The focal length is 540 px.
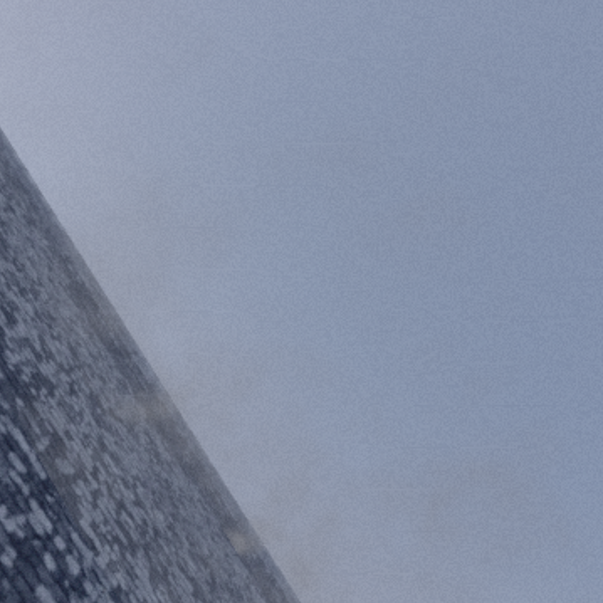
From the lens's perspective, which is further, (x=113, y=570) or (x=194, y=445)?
(x=194, y=445)

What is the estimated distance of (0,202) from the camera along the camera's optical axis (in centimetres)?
1111

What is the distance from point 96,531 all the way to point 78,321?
5138 millimetres

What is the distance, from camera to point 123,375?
1196cm

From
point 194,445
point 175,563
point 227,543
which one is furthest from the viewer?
point 194,445

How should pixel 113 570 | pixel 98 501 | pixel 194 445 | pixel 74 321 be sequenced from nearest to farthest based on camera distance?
pixel 113 570
pixel 98 501
pixel 74 321
pixel 194 445

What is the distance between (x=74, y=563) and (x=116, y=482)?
7.54 feet

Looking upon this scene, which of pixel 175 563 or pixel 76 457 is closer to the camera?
pixel 76 457

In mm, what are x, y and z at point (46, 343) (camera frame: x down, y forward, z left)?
(801, 9485, 4764)

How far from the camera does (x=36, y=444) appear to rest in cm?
746

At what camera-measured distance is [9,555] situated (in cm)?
573

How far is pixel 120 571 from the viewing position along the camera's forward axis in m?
7.53

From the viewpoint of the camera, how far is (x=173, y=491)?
35.9 feet

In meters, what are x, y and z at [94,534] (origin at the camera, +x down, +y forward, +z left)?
(3.58, 7.49, 3.20)

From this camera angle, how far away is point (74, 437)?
28.0 feet

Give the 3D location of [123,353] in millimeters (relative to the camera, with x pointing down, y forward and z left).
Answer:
(1303, 12548, 4371)

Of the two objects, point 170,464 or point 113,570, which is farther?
point 170,464

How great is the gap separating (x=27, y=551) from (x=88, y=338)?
19.3 feet

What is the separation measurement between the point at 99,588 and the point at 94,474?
2066 millimetres

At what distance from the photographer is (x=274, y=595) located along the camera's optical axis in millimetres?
12622

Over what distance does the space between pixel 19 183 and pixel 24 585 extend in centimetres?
974

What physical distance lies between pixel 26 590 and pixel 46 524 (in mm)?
1085

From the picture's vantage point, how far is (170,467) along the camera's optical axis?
1148cm
